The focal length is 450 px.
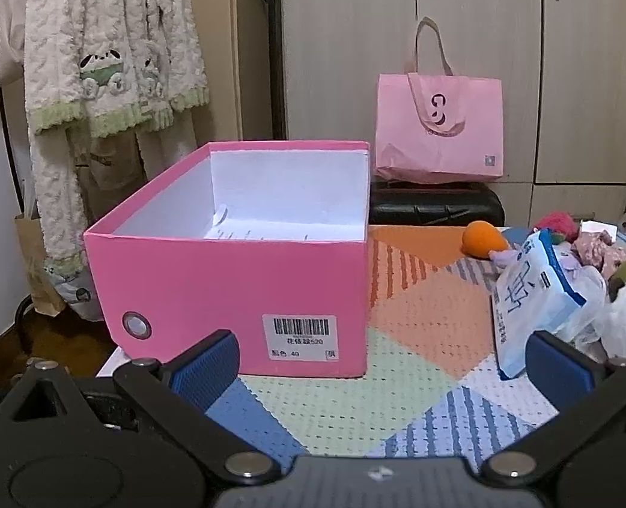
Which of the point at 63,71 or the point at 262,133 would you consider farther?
the point at 262,133

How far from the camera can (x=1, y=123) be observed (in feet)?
3.940

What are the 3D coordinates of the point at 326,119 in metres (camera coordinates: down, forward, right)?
(-0.362, 1.174, 0.032)

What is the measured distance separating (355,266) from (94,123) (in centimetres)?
87.0

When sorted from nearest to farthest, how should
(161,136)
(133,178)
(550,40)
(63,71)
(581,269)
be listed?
(581,269) < (63,71) < (550,40) < (161,136) < (133,178)

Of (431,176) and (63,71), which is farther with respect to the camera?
(431,176)

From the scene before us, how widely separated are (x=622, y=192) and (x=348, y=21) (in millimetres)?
989

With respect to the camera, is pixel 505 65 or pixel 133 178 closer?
pixel 505 65

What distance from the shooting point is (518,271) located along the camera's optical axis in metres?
0.356

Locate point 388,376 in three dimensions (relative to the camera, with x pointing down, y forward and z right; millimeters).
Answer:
(92, 321, 54)

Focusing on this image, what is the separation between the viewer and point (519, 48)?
102.1 cm

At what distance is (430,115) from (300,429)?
932 millimetres

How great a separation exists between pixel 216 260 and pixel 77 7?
85.4 centimetres

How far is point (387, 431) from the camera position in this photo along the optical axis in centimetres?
27.1

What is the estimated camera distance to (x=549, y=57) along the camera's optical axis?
1.016 meters

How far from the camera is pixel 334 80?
3.687 ft

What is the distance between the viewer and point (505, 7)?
976mm

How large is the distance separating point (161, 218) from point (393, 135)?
75.8 centimetres

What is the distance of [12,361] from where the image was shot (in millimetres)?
1328

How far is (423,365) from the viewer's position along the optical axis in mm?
329

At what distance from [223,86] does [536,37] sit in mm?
918

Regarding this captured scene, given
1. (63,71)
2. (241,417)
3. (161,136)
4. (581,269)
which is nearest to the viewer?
(241,417)

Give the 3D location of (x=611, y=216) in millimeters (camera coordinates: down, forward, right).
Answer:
(-111, 1195, 946)
